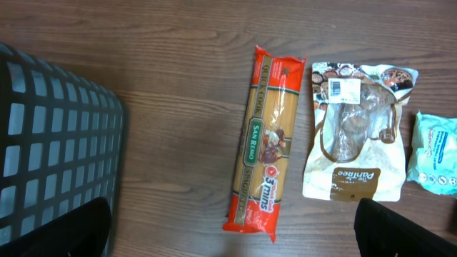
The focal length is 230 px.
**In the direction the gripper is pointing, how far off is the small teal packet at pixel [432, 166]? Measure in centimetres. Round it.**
22

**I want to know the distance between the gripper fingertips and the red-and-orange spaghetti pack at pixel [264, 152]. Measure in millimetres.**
280

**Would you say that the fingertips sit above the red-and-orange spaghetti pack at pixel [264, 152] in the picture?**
no

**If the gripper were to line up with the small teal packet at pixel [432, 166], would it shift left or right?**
right

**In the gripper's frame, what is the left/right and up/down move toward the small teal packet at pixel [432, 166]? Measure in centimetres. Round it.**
right: 31 / down: 14

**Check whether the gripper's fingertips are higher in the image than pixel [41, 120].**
no

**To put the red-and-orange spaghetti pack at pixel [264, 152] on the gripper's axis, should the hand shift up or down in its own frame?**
down

